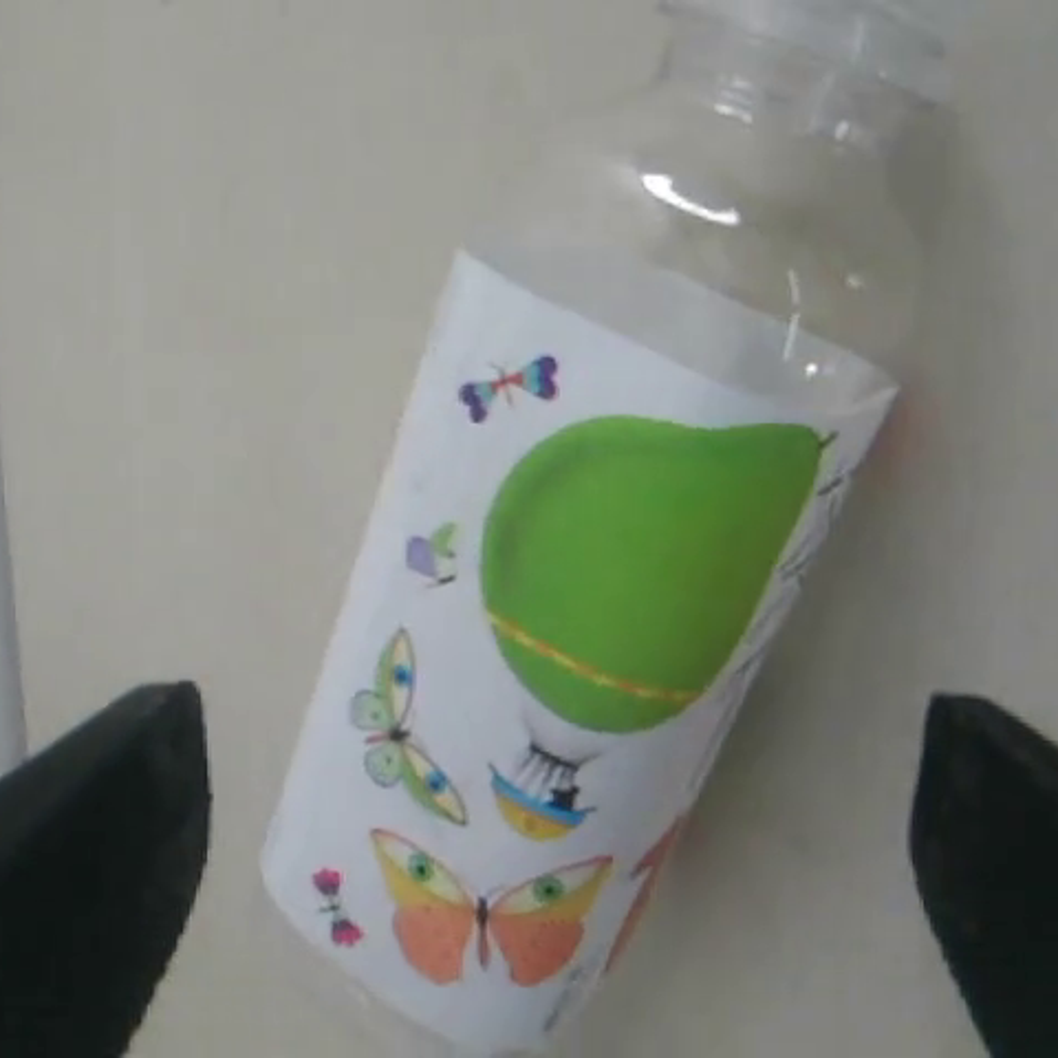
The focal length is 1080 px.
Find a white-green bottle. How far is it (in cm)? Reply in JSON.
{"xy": [651, 397], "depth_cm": 13.4}
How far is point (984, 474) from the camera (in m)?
0.174
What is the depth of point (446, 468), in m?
0.147
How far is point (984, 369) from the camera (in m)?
0.172
